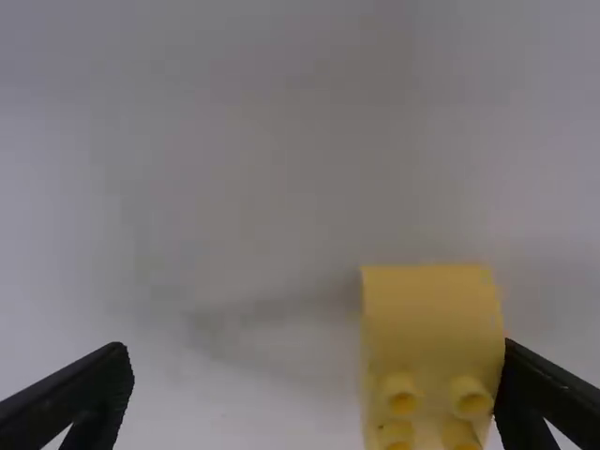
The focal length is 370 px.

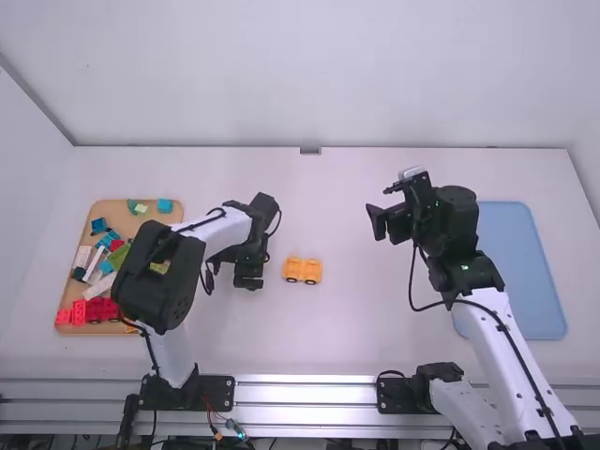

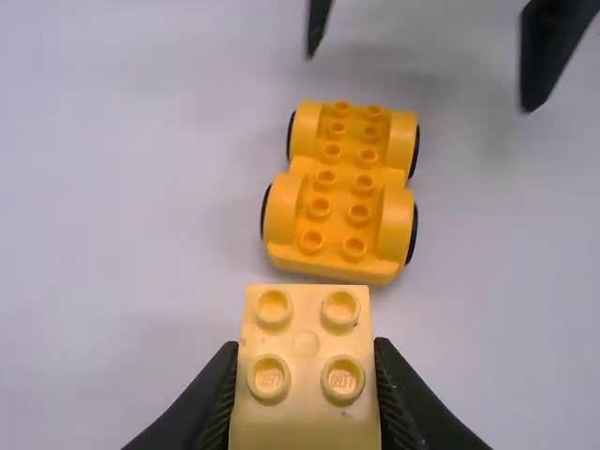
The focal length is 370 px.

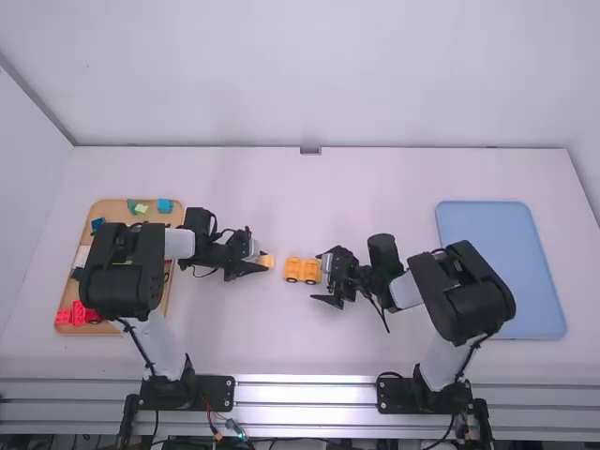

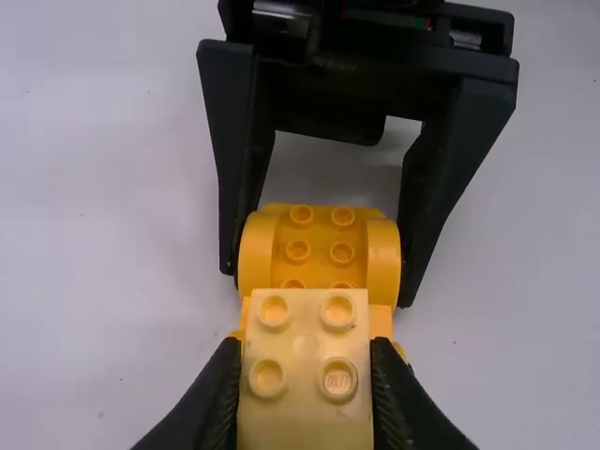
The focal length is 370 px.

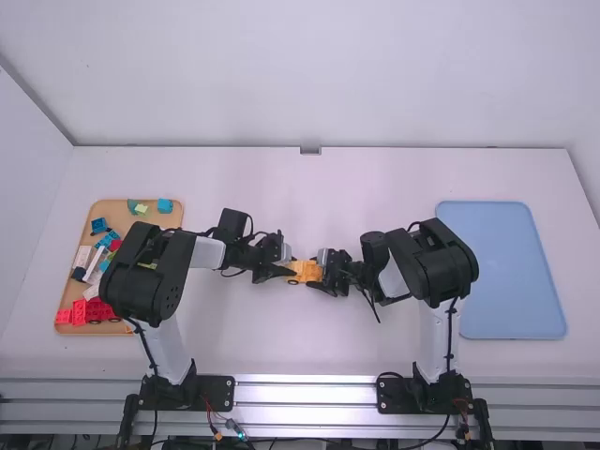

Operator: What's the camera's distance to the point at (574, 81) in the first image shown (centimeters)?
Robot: 8.0 cm from the camera.
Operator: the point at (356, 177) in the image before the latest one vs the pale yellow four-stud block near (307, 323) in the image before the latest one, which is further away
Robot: Farther: the point at (356, 177) in the image before the latest one
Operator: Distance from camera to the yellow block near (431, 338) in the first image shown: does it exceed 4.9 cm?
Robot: Yes
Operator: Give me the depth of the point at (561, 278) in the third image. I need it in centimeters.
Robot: 15.6 cm, roughly.
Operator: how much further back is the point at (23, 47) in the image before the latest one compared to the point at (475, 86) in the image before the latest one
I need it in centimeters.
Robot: Close to 13.6 cm.
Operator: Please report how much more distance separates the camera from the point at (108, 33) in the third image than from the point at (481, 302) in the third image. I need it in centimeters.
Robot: I'd say 11.8 cm.
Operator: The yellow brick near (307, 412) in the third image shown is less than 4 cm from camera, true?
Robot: No
